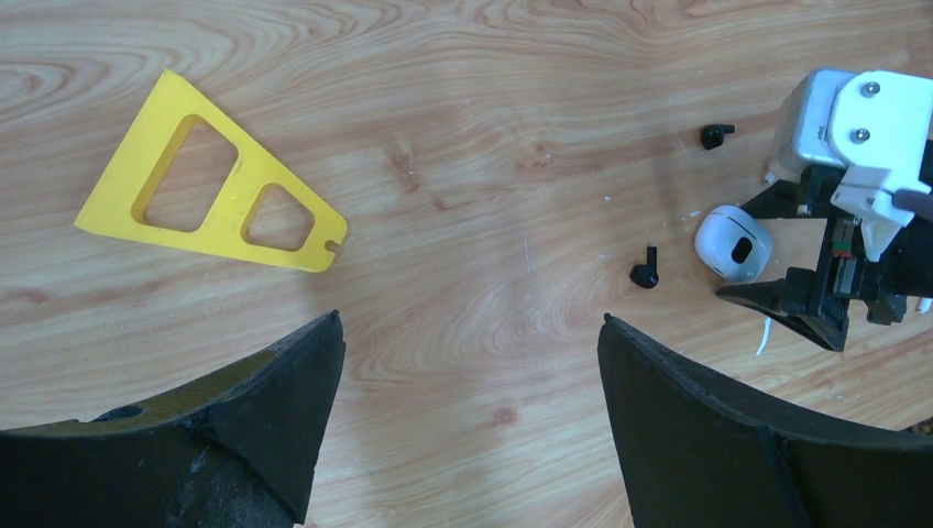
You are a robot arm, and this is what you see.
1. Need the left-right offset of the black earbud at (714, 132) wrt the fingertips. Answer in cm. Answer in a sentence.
The arm's lateral step to align the jaws with the black earbud at (714, 132) is 17.4 cm right.
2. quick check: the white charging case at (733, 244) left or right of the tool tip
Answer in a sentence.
In this image, the white charging case sits on the gripper's right.
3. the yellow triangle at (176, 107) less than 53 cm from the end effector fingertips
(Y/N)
Y.
